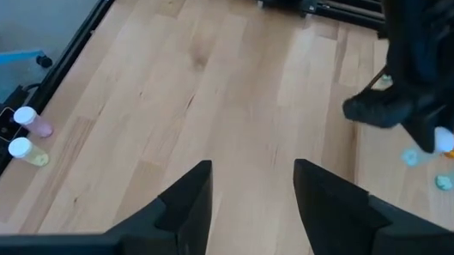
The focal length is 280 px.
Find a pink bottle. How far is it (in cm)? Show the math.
Location: (27, 118)
Edges: (17, 110), (51, 134)
Span in the image = √((51 − 17)² + (134 − 110)²) = 42 px
Real span ≈ 6.2 cm
Distance = focal length × real span / span in the image = 280 × 6.2 / 42 = 41.3 cm
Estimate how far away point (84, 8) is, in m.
1.643
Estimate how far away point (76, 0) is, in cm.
166.6
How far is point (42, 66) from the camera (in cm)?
145.5
